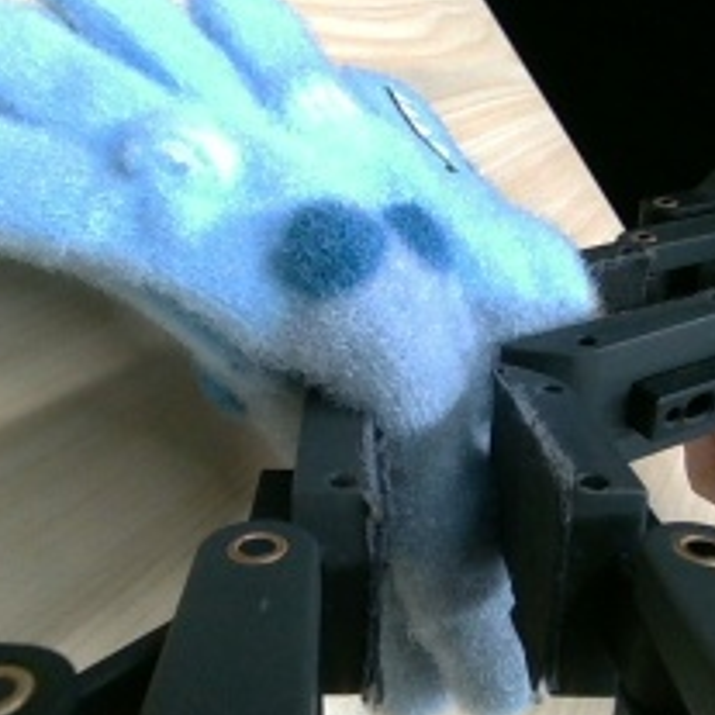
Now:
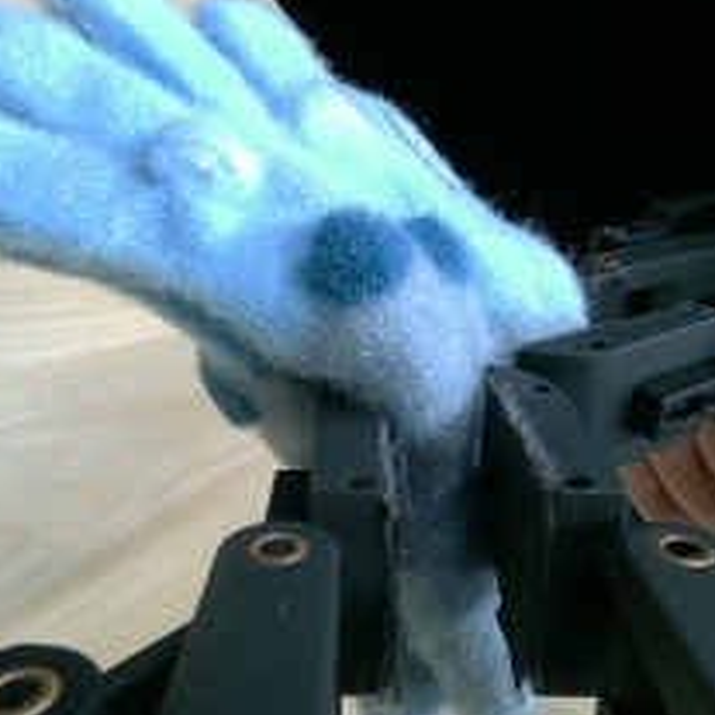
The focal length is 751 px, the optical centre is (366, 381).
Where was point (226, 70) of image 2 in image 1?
moved
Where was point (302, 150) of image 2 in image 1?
moved
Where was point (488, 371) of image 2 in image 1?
moved
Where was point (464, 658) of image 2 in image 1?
moved
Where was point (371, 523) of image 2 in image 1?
on the gripper
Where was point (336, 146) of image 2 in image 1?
moved
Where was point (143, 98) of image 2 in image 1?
moved
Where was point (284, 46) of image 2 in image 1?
moved
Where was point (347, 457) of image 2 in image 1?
on the gripper
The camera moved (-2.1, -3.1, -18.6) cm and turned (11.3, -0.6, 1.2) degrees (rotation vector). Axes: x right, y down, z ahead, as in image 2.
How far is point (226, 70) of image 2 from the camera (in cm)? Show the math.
Same point in image 1: it moved, so can't triangulate
Estimated depth ≈ 10.2 cm
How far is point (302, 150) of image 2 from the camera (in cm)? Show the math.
Same point in image 1: it moved, so can't triangulate
Estimated depth ≈ 10.1 cm
